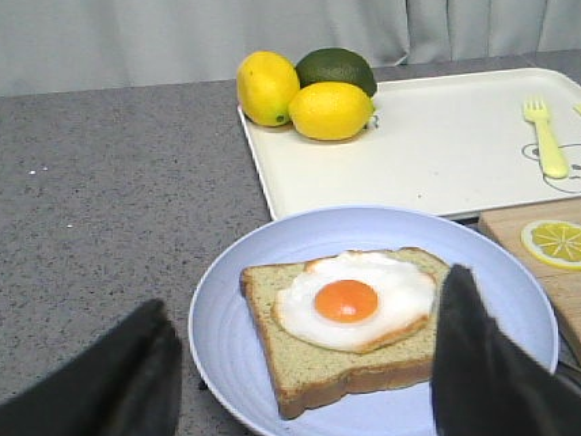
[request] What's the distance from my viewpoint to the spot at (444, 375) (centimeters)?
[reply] approximately 11.2 cm
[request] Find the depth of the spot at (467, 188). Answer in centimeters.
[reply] approximately 59.0 cm
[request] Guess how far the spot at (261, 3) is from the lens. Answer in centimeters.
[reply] approximately 75.7 cm
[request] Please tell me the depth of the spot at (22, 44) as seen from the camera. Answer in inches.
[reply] approximately 28.6 in
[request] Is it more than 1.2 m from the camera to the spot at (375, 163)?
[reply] nope
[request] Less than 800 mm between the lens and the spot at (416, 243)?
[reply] yep
